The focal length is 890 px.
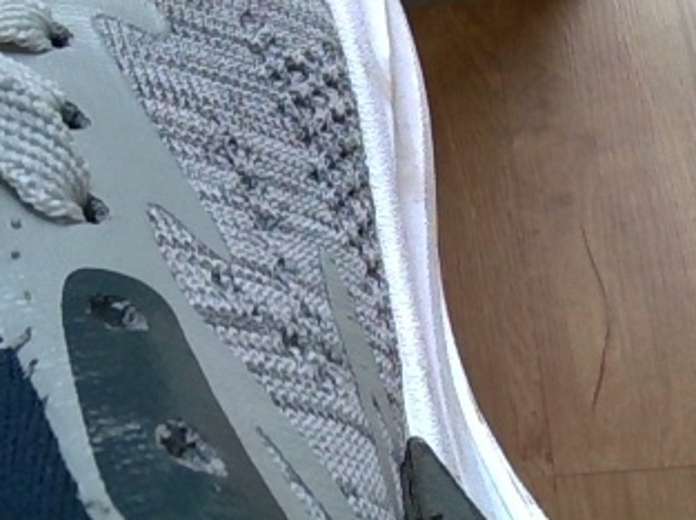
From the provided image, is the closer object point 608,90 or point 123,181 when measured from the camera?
point 123,181

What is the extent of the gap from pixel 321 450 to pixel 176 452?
0.018 meters

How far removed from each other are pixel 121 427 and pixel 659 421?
465 millimetres

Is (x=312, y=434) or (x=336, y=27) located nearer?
(x=312, y=434)

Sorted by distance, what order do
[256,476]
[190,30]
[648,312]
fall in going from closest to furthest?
1. [256,476]
2. [190,30]
3. [648,312]

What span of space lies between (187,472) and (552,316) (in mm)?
471

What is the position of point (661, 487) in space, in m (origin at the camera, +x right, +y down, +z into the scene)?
(0.165, 0.120, 0.470)

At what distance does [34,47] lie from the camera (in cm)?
8.5

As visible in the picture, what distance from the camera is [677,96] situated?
536 mm

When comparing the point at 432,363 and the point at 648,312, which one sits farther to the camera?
the point at 648,312

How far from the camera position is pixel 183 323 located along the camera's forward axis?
2.83 inches

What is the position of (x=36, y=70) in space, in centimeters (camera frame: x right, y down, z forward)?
(-2.9, -1.8, 8.1)

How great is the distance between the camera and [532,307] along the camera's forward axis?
51.9 cm

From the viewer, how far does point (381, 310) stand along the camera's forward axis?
10.0 centimetres

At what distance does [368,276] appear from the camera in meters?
0.100

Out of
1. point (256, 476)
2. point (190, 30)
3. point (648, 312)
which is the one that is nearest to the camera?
point (256, 476)

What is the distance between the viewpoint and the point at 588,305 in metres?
0.512

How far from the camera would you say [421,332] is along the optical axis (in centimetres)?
11.2

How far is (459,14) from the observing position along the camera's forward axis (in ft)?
1.969

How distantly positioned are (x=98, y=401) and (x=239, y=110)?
0.046 metres

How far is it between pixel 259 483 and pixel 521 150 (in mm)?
508

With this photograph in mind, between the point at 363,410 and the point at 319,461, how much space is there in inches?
0.43

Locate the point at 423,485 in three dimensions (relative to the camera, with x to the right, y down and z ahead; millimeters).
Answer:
(7, 22, 85)
